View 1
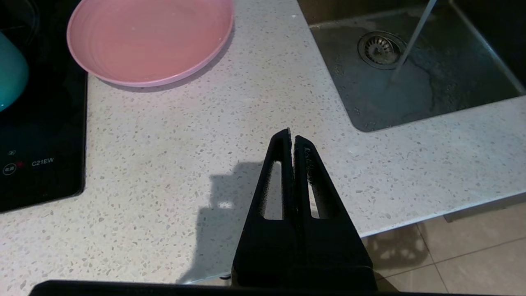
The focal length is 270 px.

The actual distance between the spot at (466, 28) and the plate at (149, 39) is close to 724 mm.
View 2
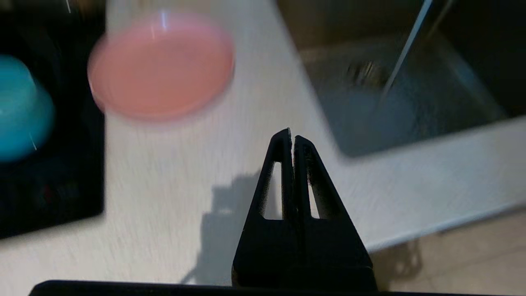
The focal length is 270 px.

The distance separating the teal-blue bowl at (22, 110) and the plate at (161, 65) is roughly 174 mm.
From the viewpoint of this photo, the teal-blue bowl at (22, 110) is 294 mm away.
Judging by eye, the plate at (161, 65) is 397 mm from the camera.
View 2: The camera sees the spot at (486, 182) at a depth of 315 mm.
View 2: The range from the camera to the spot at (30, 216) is 290 mm.
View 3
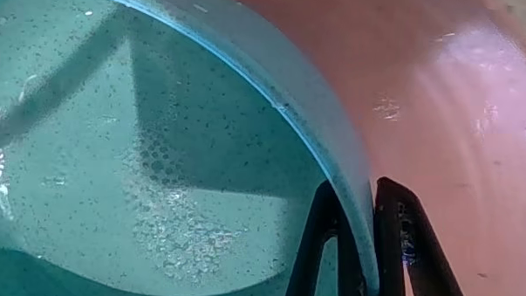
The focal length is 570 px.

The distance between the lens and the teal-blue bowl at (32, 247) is 190 mm.
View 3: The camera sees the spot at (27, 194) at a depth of 185 mm.
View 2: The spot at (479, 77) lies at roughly 629 mm from the camera.
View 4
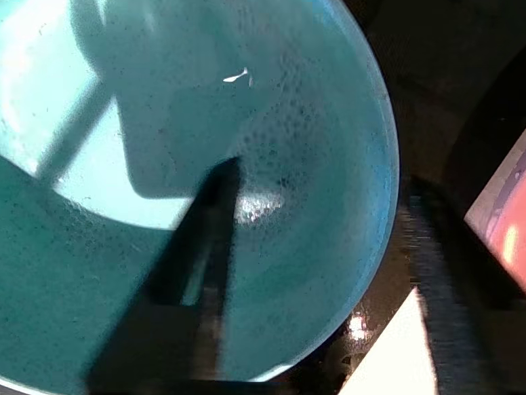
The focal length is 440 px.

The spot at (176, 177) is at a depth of 145 mm.
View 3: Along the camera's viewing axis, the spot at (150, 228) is 184 mm out.
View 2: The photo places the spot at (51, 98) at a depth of 354 mm.
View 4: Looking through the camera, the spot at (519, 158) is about 138 mm away.
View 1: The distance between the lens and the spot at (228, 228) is 241 mm.
